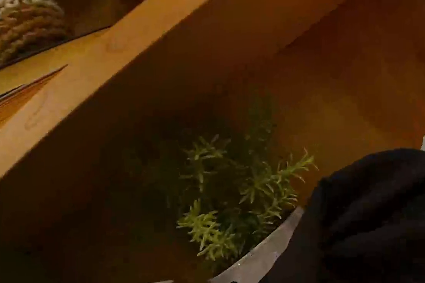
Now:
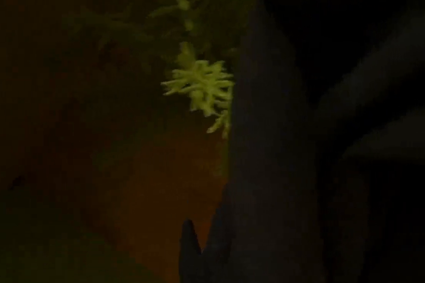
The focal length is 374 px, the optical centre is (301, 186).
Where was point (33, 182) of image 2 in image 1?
[45, 252]
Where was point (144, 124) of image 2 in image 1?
[146, 228]
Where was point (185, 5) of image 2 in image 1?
[202, 178]
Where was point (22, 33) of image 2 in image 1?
[88, 159]
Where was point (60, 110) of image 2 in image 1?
[86, 203]
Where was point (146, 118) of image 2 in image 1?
[150, 225]
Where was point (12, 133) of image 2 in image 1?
[48, 215]
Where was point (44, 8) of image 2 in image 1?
[107, 147]
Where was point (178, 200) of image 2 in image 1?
out of view
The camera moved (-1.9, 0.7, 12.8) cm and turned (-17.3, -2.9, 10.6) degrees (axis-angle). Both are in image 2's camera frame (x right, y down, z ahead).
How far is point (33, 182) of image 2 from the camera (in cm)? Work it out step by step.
Same point in image 1: (45, 252)
Lens distortion: too large to triangulate
Depth ≈ 41.4 cm
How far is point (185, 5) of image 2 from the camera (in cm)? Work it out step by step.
Same point in image 1: (202, 178)
Lens distortion: too large to triangulate
Depth ≈ 19.3 cm
